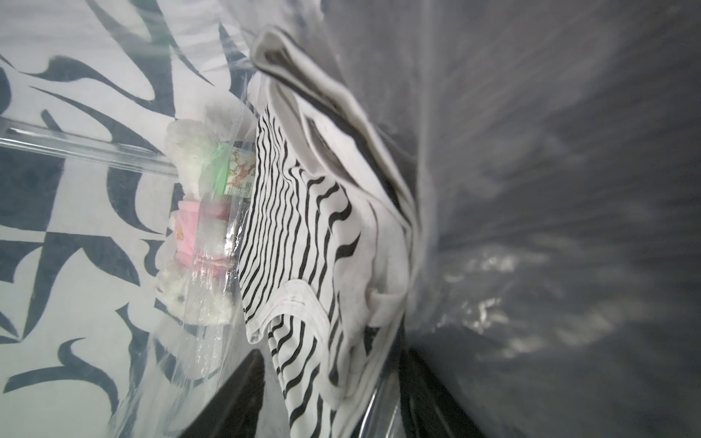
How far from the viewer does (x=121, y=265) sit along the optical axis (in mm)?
458

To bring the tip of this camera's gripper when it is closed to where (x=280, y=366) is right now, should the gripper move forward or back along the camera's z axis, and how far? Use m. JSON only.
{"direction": "forward", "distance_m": 0.069}

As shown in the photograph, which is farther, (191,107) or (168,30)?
(191,107)

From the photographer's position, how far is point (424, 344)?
0.089 metres

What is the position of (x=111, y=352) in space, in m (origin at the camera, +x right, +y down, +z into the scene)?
(-0.402, 0.216, 0.429)

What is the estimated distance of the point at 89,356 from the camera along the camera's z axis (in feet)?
1.359

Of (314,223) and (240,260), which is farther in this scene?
(240,260)

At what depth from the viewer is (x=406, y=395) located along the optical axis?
0.265ft

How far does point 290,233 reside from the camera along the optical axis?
0.174 meters

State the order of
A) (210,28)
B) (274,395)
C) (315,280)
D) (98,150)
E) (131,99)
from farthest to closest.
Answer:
(98,150) > (131,99) > (210,28) > (274,395) > (315,280)

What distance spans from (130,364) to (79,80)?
1.418 feet

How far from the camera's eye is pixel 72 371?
40.0 centimetres

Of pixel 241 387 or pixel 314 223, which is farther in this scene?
pixel 314 223

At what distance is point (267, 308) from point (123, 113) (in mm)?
407

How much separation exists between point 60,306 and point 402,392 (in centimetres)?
59.2

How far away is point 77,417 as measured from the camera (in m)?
0.393

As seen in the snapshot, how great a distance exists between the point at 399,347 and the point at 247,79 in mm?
352

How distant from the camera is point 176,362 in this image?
47.1cm

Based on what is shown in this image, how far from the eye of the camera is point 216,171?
0.336 metres

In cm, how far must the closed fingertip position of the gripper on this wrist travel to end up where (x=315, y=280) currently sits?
4.9

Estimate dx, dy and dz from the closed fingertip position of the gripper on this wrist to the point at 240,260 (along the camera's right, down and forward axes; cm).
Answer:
(-11.6, -0.7, 18.7)

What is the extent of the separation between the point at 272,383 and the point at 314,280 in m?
0.121

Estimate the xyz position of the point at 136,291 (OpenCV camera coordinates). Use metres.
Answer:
(-0.385, 0.125, 0.462)

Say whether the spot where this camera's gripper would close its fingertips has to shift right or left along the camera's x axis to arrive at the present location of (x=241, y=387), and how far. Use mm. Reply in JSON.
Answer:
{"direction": "left", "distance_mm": 30}

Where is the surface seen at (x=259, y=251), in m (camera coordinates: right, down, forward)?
(-0.078, 0.028, 0.234)

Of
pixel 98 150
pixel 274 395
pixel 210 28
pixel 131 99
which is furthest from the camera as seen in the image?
pixel 98 150

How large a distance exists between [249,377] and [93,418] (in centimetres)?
56.1
